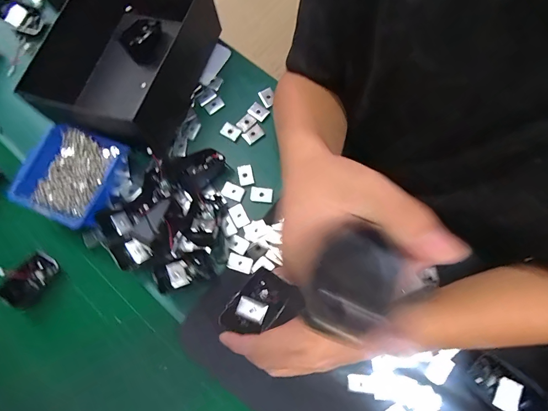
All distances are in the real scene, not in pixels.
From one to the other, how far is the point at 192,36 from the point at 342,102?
23.4cm

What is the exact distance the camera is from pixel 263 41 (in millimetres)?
702

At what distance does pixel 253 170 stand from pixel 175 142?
12.2cm

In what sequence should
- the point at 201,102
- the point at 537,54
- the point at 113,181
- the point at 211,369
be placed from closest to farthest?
the point at 537,54
the point at 211,369
the point at 113,181
the point at 201,102

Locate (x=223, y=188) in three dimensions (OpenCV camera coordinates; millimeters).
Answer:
(-71, -23, 452)

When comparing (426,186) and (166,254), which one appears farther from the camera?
(166,254)

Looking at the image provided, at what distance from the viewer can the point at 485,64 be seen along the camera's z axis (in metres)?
0.216

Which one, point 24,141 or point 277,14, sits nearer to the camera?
point 24,141

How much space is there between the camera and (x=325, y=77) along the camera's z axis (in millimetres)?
341

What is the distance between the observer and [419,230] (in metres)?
0.159

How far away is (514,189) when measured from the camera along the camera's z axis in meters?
0.263

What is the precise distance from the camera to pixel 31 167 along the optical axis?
40.6cm

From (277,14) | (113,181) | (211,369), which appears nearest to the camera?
(211,369)

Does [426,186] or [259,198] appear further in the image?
[259,198]

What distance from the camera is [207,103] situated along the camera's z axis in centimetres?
49.3

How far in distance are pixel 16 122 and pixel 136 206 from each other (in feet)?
1.036

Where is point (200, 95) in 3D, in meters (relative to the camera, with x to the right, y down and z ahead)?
(-0.111, -0.164, 0.494)

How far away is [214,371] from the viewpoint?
40.5 centimetres

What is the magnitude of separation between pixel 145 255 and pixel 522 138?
15.46 inches

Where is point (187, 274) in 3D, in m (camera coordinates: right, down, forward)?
(-0.111, 0.089, 0.410)

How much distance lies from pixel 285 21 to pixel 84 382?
2.876 feet

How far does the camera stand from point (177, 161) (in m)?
0.466

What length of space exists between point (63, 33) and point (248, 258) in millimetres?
393
